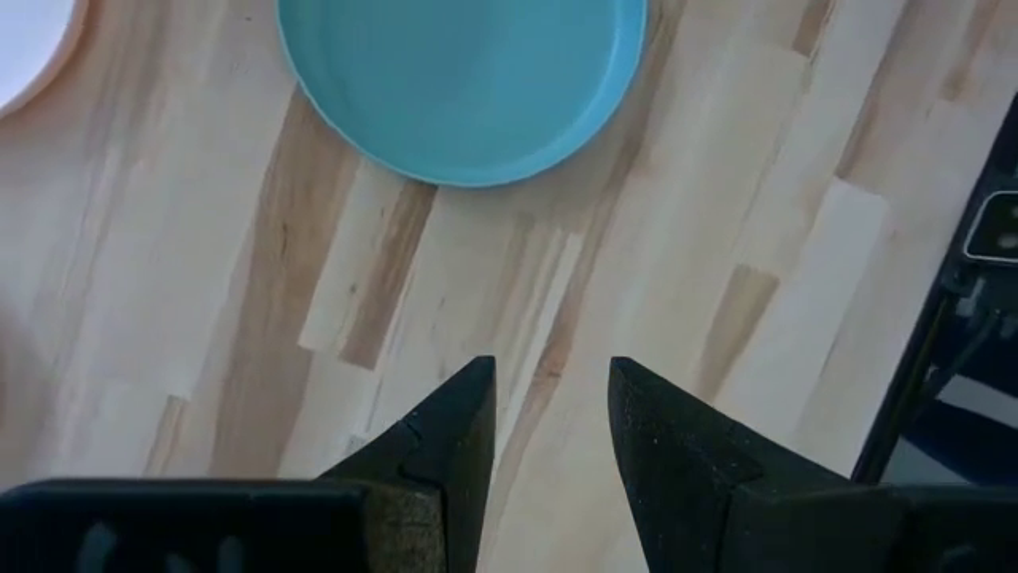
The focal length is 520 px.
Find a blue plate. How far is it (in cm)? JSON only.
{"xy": [468, 88], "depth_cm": 27.9}
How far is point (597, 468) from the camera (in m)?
0.318
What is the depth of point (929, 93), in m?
0.315
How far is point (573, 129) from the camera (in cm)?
28.6
